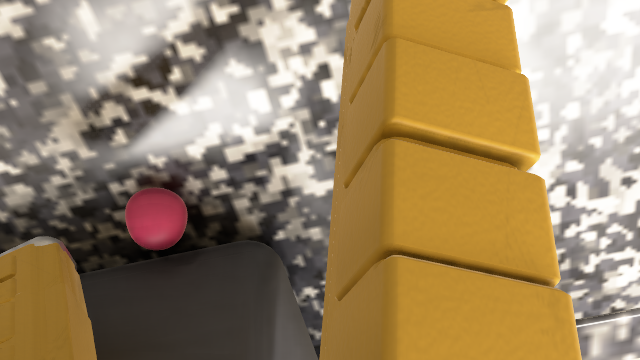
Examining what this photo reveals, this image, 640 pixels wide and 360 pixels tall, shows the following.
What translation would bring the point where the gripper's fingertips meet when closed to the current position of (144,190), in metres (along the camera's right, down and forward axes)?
(-0.046, -0.002, 0.026)

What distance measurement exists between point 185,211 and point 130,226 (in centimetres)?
1.6

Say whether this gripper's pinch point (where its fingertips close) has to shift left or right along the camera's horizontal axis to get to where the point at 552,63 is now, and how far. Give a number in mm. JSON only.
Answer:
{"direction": "right", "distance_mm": 68}

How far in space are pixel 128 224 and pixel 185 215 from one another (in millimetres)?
16

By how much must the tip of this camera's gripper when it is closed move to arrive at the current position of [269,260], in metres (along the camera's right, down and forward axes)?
(-0.010, 0.019, 0.031)

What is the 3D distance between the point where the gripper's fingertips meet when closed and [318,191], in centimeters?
3.6

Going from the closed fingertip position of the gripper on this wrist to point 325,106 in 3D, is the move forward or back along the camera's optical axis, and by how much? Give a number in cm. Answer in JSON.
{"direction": "forward", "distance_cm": 2.0}

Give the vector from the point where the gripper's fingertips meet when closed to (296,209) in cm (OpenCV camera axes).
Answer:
(-0.2, 0.4, 4.0)

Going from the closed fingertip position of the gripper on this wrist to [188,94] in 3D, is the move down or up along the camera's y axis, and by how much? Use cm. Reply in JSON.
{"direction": "up", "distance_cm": 2.8}

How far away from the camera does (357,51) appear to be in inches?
2.89

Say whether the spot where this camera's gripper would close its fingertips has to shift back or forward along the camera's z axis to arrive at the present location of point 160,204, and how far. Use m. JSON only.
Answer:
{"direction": "forward", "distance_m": 0.023}

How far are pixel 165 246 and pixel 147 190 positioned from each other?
0.056 feet

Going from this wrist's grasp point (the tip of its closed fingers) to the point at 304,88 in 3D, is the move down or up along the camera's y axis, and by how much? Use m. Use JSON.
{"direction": "up", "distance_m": 0.030}

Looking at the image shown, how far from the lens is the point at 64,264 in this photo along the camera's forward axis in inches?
5.33

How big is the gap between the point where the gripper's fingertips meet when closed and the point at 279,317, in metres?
0.038

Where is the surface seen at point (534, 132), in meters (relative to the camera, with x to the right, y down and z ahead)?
(0.022, -0.005, 0.059)

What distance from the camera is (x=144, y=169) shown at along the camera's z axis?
170mm

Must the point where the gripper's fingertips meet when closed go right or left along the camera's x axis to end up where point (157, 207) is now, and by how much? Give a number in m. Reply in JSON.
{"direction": "left", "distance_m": 0.041}

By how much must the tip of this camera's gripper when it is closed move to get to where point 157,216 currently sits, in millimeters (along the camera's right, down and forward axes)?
(-41, 5, 21)

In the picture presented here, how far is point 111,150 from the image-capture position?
16.6 centimetres
